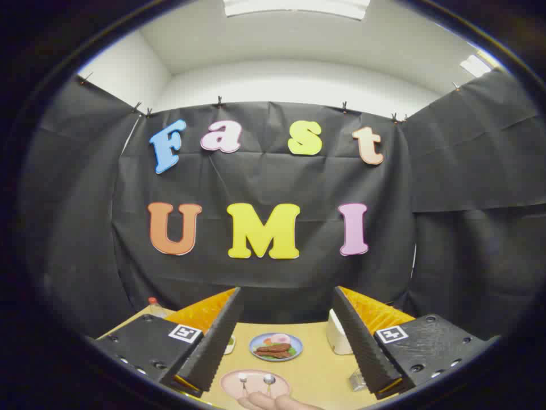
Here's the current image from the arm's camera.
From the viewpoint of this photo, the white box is forty-eight centimetres away.
